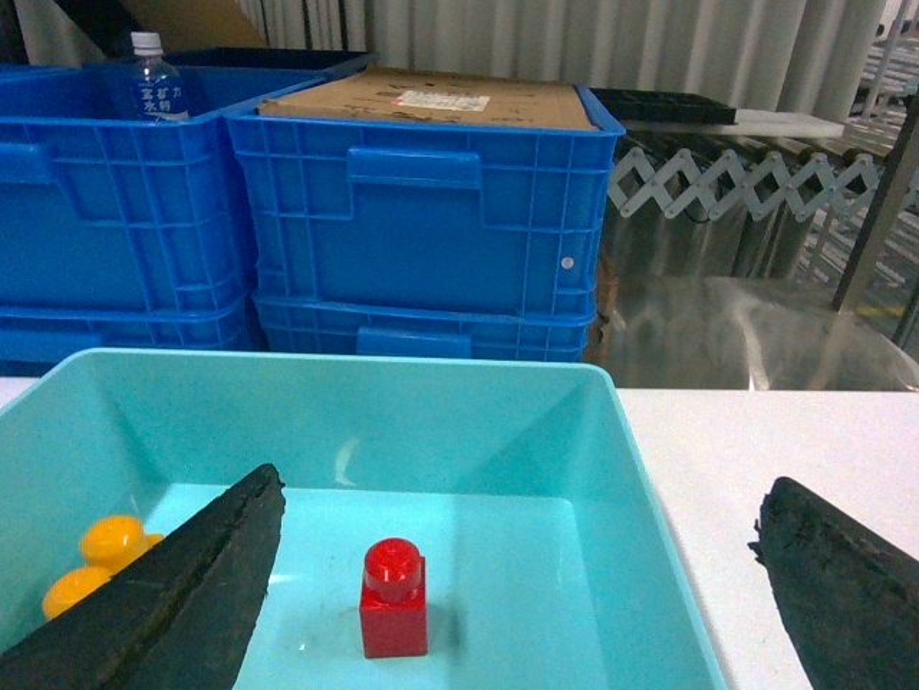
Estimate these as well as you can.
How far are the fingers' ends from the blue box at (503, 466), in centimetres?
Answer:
27.9 centimetres
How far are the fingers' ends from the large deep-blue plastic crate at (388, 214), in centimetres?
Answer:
41.3 centimetres
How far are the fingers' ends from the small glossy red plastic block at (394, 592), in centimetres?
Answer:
19.4 centimetres
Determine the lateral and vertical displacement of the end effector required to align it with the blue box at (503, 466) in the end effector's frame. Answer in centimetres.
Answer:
0.9 centimetres right / 17.9 centimetres down
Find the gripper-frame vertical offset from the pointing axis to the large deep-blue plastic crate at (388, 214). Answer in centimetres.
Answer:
6.7 centimetres down
